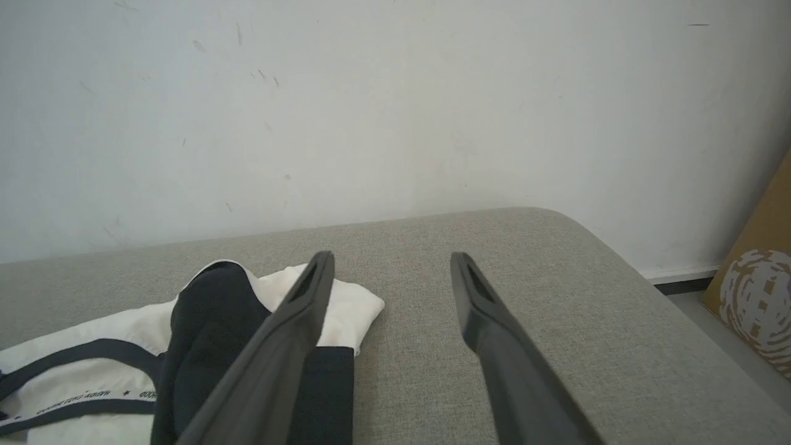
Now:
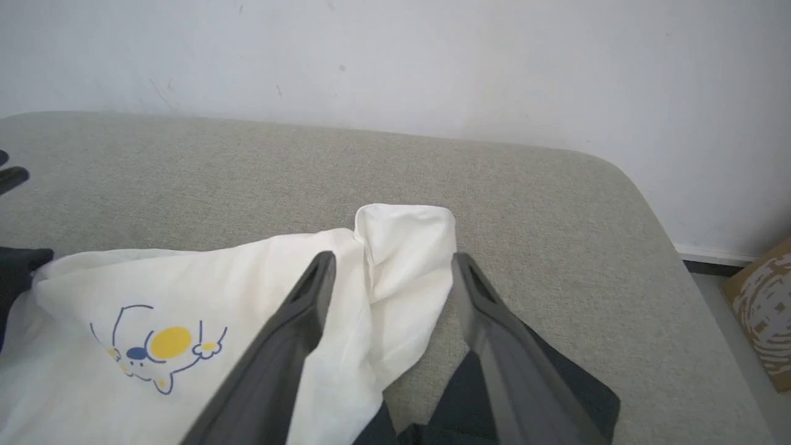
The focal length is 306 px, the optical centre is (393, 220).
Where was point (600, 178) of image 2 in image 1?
[547, 224]
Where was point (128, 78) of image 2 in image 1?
[74, 222]
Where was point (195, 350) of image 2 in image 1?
out of view
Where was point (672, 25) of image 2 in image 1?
[561, 88]
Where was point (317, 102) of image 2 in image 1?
[269, 211]
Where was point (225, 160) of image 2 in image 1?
[169, 282]
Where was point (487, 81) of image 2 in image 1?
[422, 163]
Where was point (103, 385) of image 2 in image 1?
out of view
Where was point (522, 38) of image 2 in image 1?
[442, 122]
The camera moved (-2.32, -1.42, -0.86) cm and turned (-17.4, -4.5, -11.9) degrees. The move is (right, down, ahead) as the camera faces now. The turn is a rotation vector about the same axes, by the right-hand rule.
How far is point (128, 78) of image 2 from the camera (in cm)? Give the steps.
Match in image 1: (74, 222)
Lens distortion: too large to triangulate
Depth by eye ≈ 58.4 cm
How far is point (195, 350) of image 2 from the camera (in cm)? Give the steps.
Match in image 1: out of view, so can't triangulate
Depth by eye ≈ 20.0 cm
